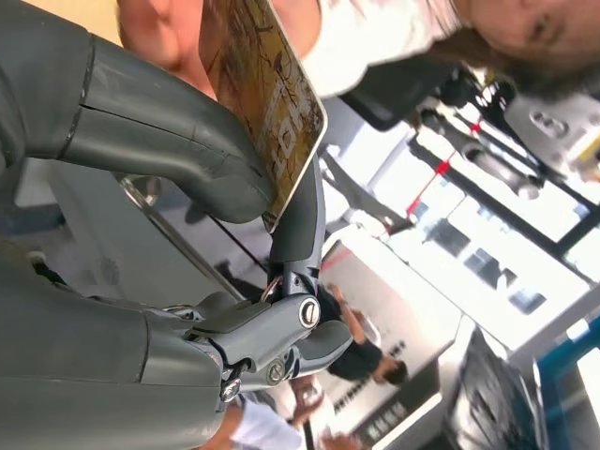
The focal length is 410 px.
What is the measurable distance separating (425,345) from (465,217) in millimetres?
1782

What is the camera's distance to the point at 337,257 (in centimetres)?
574.0

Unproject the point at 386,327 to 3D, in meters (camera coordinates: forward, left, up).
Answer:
(5.470, -1.141, -1.368)

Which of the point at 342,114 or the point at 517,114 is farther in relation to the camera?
the point at 342,114

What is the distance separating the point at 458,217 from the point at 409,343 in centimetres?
183.4

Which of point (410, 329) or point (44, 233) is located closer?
point (44, 233)

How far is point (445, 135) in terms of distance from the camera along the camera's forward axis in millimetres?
1907

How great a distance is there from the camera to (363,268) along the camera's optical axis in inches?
220.29

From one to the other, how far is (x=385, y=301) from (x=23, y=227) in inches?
183.68

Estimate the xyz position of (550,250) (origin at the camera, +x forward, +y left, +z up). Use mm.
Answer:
(5140, -3027, -315)

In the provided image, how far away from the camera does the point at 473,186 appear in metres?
5.556

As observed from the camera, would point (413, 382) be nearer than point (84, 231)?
No

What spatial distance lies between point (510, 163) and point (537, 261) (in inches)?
159.76

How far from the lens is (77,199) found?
1262 mm

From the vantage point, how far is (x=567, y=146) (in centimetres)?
153.8

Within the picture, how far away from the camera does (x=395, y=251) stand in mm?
6198

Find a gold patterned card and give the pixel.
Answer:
[266, 92]

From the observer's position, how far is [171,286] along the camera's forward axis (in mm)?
1176
